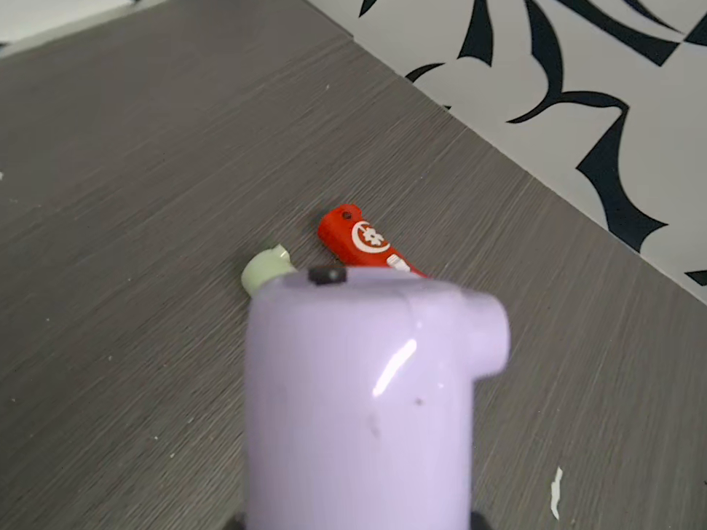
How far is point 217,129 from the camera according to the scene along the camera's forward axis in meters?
0.451

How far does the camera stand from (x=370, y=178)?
474 mm

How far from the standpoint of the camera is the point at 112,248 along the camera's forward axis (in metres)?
0.355

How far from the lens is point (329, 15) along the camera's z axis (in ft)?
2.252

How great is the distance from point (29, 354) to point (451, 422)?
317 millimetres

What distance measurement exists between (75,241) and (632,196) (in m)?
0.575

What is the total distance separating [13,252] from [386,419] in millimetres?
360

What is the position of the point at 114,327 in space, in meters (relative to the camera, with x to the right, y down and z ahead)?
(-0.159, 0.039, 0.324)

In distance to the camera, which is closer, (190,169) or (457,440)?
(457,440)

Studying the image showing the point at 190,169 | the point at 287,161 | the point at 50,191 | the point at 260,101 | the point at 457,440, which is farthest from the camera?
the point at 260,101

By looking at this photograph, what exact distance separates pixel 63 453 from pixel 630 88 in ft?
1.923

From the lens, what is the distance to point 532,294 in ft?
1.485

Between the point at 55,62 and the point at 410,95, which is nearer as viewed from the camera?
the point at 55,62

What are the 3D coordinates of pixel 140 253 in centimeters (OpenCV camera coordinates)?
(-15.7, -0.8, 35.9)

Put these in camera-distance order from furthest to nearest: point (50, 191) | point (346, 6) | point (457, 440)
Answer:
point (346, 6), point (50, 191), point (457, 440)

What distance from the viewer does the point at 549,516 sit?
13.46 inches

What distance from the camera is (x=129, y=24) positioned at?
0.497m

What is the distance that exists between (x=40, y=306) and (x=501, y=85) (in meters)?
0.529

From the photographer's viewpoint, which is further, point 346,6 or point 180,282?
point 346,6

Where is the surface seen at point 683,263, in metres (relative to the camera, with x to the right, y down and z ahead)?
(0.389, -0.002, 0.583)

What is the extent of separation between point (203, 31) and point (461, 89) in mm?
320

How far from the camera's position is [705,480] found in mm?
397

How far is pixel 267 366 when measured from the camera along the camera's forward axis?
6.6cm
